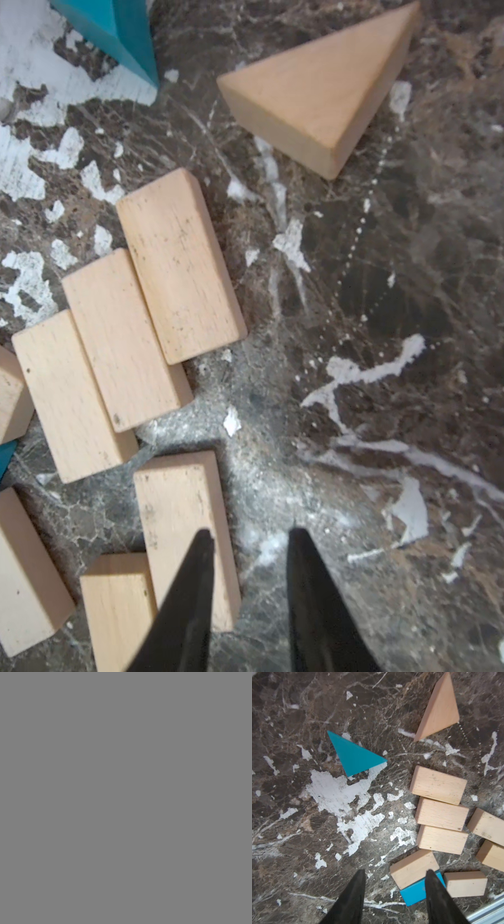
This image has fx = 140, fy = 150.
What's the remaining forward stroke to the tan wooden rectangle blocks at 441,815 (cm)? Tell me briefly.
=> Around 7.9 centimeters forward.
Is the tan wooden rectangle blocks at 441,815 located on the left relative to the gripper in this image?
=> No
